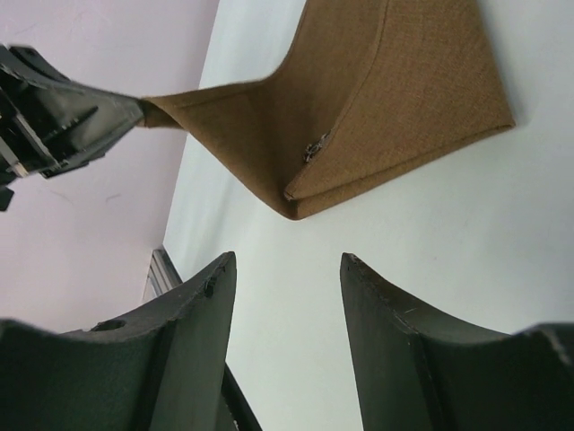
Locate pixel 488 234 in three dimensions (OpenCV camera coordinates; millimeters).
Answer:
(129, 11, 227)

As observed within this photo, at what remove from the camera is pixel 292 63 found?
443 millimetres

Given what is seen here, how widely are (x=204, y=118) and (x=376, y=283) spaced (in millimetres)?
251

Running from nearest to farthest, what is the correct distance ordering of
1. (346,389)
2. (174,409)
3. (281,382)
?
(174,409), (346,389), (281,382)

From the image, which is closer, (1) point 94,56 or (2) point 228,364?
(2) point 228,364

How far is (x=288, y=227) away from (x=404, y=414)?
1.133ft

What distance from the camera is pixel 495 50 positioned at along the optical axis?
9.25 inches

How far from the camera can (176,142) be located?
0.79m

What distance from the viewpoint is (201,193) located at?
2.164ft

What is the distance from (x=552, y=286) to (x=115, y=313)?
0.93 m

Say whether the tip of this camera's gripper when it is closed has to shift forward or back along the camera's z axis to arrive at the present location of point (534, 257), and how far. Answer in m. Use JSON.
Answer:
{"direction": "forward", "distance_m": 0.055}

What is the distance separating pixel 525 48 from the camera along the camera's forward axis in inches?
8.66

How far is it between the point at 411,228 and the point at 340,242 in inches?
3.19

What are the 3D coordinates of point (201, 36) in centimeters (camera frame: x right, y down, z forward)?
(-18.9, -38.2, 73.2)

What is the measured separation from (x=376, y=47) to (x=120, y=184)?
63.6cm

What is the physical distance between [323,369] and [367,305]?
277 millimetres

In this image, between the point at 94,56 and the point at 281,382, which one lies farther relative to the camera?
the point at 94,56

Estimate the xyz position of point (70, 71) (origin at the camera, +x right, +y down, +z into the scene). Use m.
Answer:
(-0.412, -0.274, 0.648)

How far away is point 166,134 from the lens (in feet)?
2.52

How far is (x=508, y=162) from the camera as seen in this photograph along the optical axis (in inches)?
8.71

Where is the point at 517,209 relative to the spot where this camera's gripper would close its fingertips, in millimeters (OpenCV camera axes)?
(141, -22, 65)

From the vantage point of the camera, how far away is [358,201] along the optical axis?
327 mm

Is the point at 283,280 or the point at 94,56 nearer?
the point at 283,280

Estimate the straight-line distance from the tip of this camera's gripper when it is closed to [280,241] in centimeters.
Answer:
27.8

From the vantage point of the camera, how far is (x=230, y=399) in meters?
0.49

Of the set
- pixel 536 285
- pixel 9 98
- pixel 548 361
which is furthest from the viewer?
pixel 9 98

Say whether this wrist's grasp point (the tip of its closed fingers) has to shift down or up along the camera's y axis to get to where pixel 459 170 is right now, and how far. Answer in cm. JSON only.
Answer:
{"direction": "up", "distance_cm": 5.1}
